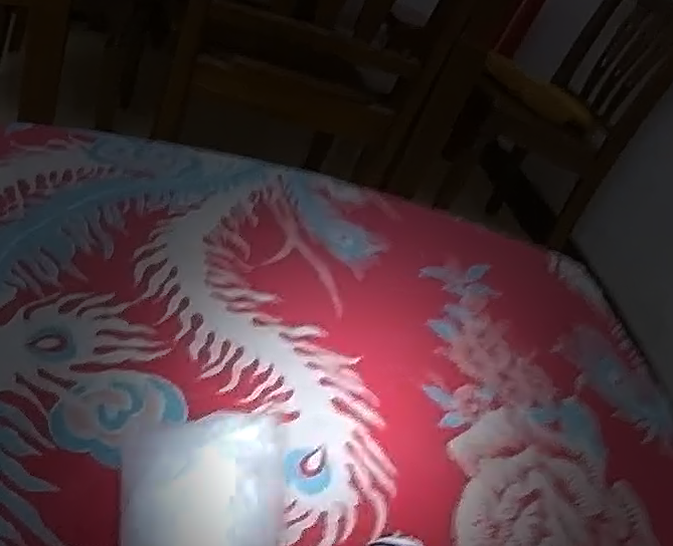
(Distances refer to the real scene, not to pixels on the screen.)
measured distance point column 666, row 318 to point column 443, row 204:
24 inches.
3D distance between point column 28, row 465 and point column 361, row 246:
7 inches.
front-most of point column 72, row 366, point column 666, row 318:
Point column 72, row 366.
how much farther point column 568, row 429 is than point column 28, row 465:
4 inches.
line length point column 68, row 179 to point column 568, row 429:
9 inches.
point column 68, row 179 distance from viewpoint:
9 inches.
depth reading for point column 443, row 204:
58 inches.
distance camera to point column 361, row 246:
11 inches.
